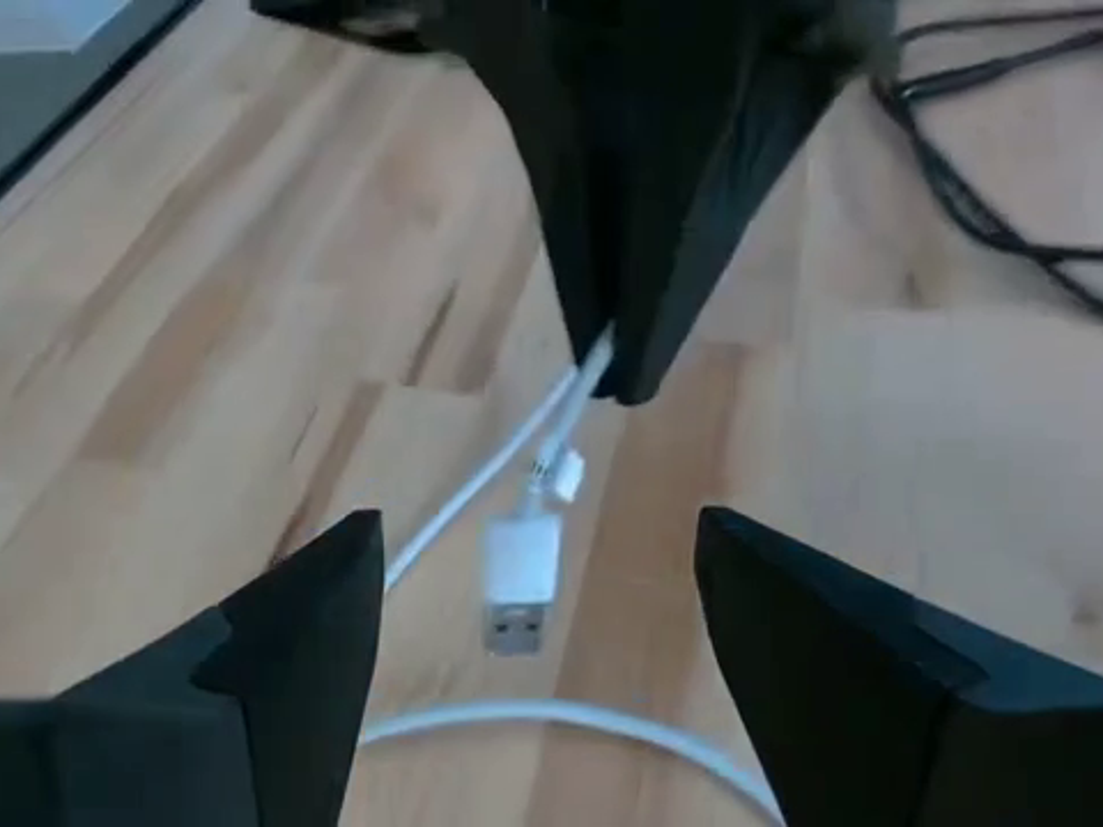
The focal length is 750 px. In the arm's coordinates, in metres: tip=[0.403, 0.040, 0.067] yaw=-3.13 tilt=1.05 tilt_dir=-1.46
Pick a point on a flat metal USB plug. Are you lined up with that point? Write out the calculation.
Flat metal USB plug: pixel (518, 619)
Spot straight below the gripper: (580, 713)
Offset right in the image ≈ -0.009 m
Offset up in the image ≈ 0.007 m
Image right, in the arm's axes = (cos(yaw), sin(yaw)) = (cos(-3.13), sin(-3.13)) = (-1.000, -0.012)
Image up, in the arm's axes = (-sin(yaw), cos(yaw)) = (0.012, -1.000)
Move = offset right × image right + offset up × image up = -0.009 × (-1.000, -0.012) + 0.007 × (0.012, -1.000) = (0.009, -0.007) m
New position = tip + move = (0.403, 0.040) + (0.009, -0.007) = (0.412, 0.033) m
Length of the move = √(0.009² + (-0.007)²) = 0.011 m
Lined up (within 0.02 m)? 0.011 < 0.02, so yes
